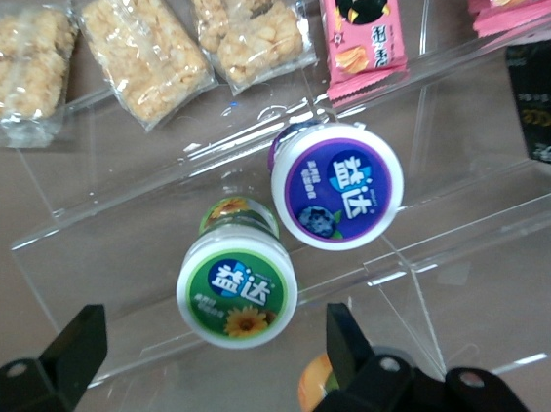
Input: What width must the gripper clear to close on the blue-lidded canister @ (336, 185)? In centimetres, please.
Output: 5.5 cm
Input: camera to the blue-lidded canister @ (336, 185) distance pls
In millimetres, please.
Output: 156 mm
